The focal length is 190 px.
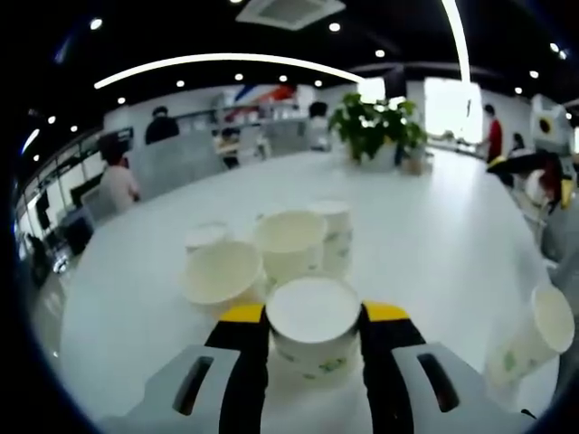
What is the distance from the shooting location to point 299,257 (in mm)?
161

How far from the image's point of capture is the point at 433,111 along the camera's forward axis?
378.0 cm

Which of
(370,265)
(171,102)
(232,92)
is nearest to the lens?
(370,265)

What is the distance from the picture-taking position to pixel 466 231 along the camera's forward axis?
0.279 m

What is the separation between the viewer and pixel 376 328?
73mm

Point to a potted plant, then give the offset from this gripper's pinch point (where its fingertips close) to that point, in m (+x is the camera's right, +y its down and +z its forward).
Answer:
(375,127), offset (0.225, -0.366, 0.432)

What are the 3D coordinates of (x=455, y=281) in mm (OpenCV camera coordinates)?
(190, 77, 188)

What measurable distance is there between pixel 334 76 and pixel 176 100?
16.427 feet

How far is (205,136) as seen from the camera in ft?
2.678

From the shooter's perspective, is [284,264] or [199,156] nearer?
[284,264]

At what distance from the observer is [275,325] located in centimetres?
8.8

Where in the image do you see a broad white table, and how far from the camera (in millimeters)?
(452, 244), 254 millimeters

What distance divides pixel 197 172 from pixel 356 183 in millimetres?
758

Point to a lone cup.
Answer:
(536,336)

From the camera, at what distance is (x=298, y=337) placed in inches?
3.19

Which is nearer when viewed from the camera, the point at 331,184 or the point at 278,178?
the point at 331,184

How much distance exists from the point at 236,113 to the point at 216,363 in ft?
18.170

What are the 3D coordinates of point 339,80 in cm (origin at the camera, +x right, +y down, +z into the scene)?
(104.8, -480.4, 515.8)

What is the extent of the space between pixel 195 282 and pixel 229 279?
0.028m

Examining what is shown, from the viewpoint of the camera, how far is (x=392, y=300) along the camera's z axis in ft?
0.612
